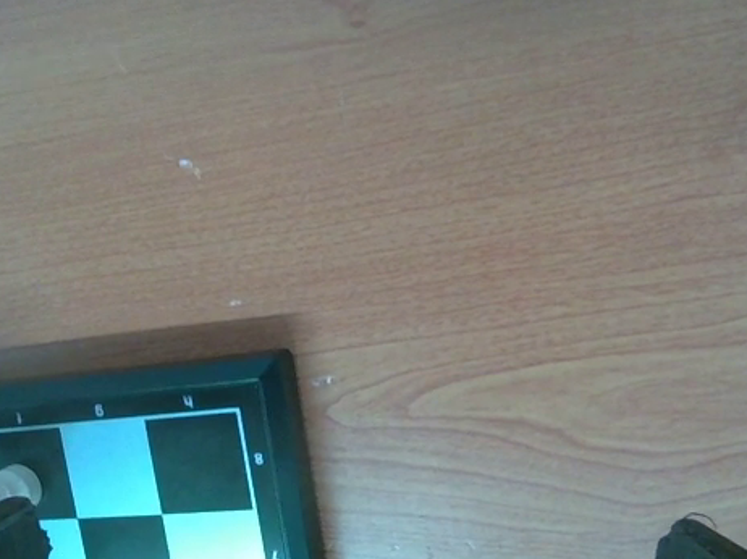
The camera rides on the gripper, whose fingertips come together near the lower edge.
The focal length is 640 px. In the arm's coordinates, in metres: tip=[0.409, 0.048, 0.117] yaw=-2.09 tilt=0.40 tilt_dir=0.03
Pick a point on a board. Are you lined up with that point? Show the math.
Board: at (177, 508)
Spot straight below the gripper: (429, 395)
Offset right in the image ≈ -0.079 m
Offset up in the image ≈ -0.038 m
Image right, in the arm's axes = (cos(yaw), sin(yaw)) = (cos(-2.09), sin(-2.09)) = (-0.496, -0.868)
Image up, in the arm's axes = (-sin(yaw), cos(yaw)) = (0.868, -0.496)
Move = offset right × image right + offset up × image up = -0.079 × (-0.496, -0.868) + (-0.038) × (0.868, -0.496) = (0.006, 0.087) m
New position = tip + move = (0.409, 0.048) + (0.006, 0.087) = (0.415, 0.135) m
Length of the move = √(0.006² + 0.087²) = 0.087 m
Lined up (within 0.02 m)? 0.087 ≥ 0.02, so no
